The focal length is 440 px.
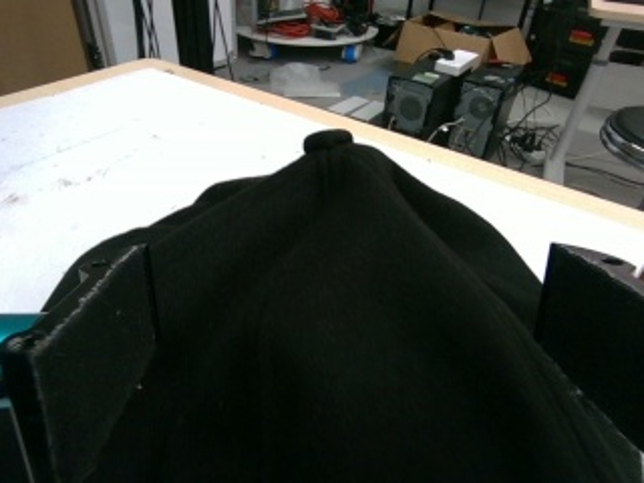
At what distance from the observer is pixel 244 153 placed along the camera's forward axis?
38.6cm

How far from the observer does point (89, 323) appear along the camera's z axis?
0.066 metres

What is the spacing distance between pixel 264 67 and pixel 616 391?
272.3 centimetres

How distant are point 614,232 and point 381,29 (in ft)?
9.688

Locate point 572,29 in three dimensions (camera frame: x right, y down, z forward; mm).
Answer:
(1265, -1076, 2266)

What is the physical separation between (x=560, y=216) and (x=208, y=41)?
123.1 centimetres

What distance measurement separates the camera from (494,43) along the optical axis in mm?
2214

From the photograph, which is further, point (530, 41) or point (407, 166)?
point (530, 41)

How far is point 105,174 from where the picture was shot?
0.347m

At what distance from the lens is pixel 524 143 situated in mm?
1855

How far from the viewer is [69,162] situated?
358 mm

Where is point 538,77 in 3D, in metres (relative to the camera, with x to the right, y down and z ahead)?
(1.211, -0.922, 2.509)

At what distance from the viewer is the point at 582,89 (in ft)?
4.890

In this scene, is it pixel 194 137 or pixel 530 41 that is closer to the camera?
pixel 194 137

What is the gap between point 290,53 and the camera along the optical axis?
9.135ft

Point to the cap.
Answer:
[357, 302]

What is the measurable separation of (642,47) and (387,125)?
1496 mm

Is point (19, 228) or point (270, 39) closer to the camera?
point (19, 228)
